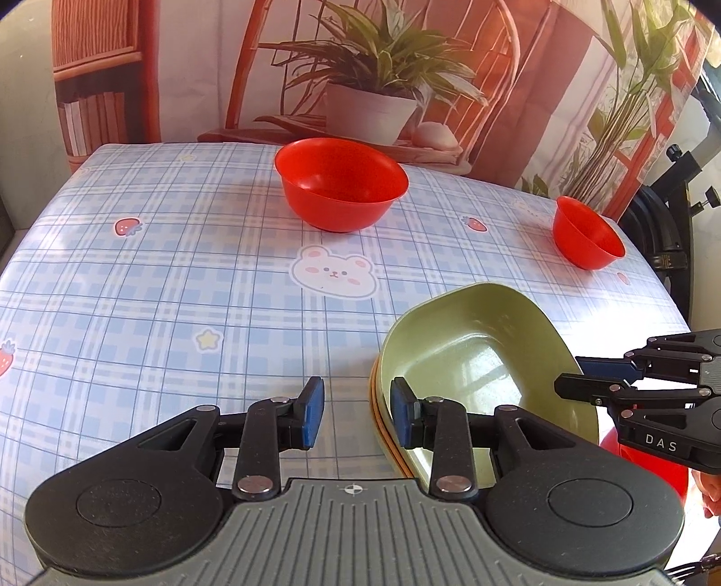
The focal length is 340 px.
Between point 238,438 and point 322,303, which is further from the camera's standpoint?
point 322,303

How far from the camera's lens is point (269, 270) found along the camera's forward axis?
0.231 meters

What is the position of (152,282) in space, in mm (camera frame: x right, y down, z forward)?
(-138, -13, 202)

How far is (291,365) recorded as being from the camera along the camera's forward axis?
0.621ft

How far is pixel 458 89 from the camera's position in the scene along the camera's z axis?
400 mm

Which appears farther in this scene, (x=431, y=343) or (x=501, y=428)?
(x=431, y=343)

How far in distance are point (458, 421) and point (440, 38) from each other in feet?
1.526

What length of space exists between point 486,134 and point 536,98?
112mm

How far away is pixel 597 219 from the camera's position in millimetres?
344

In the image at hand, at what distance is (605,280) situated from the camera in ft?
1.085

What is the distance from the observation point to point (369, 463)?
16.2cm

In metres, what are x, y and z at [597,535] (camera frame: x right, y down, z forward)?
(0.042, 0.040, 0.036)

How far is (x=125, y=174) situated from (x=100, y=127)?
0.644ft

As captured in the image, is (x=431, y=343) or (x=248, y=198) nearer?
(x=431, y=343)

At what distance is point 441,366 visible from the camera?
18.8 centimetres

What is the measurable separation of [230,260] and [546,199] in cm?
46.5

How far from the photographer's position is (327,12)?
11.79 inches
